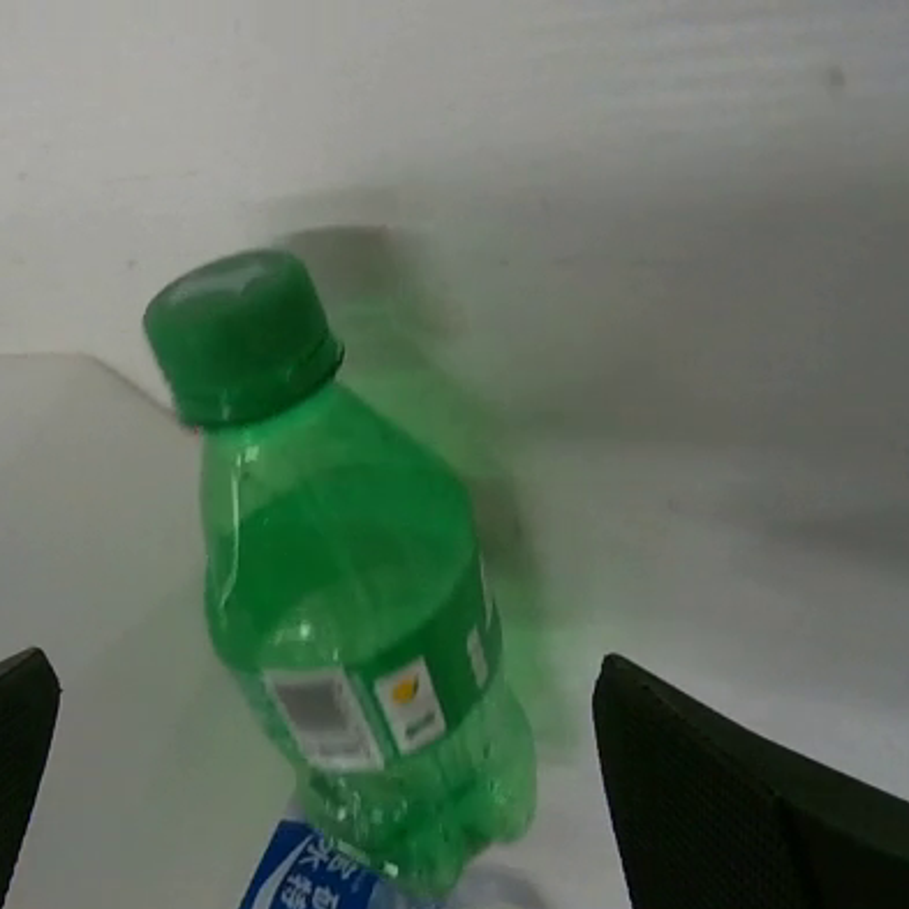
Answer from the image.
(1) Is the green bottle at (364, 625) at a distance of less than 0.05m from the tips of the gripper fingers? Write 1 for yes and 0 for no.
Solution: 1
